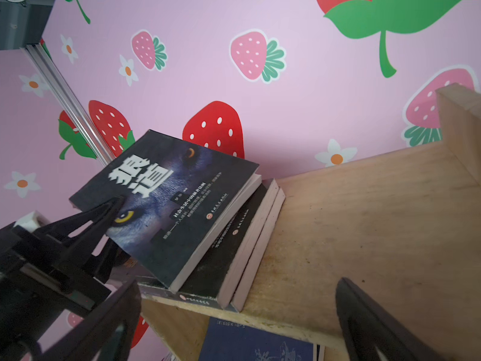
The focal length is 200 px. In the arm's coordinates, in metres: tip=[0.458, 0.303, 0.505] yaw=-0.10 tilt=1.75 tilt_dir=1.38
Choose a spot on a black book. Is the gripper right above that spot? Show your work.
Black book: pixel (186, 186)
Spot straight below the gripper: below the picture
Offset right in the picture ≈ -0.048 m
Offset up in the picture ≈ 0.127 m
Picture right, in the arm's axes = (cos(yaw), sin(yaw)) = (cos(-0.10), sin(-0.10)) = (0.995, -0.100)
Picture up, in the arm's axes = (-sin(yaw), cos(yaw)) = (0.100, 0.995)
Move = offset right × picture right + offset up × picture up = -0.048 × (0.995, -0.100) + 0.127 × (0.100, 0.995) = (-0.035, 0.131) m
Goal = tip + move = (0.458, 0.303) + (-0.035, 0.131) = (0.423, 0.434) m
Length of the move = √((-0.035)² + 0.131²) = 0.136 m
Lined up (within 0.02 m)? 0.136 ≥ 0.02, so no
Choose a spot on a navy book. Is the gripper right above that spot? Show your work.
Navy book: pixel (234, 341)
Spot straight below the gripper: below the picture
Offset right in the picture ≈ -0.113 m
Offset up in the picture ≈ 0.167 m
Picture right, in the arm's axes = (cos(yaw), sin(yaw)) = (cos(-0.10), sin(-0.10)) = (0.995, -0.100)
Picture up, in the arm's axes = (-sin(yaw), cos(yaw)) = (0.100, 0.995)
Move = offset right × picture right + offset up × picture up = -0.113 × (0.995, -0.100) + 0.167 × (0.100, 0.995) = (-0.096, 0.177) m
Goal = tip + move = (0.458, 0.303) + (-0.096, 0.177) = (0.362, 0.480) m
Length of the move = √((-0.096)² + 0.177²) = 0.201 m
Lined up (within 0.02 m)? 0.201 ≥ 0.02, so no
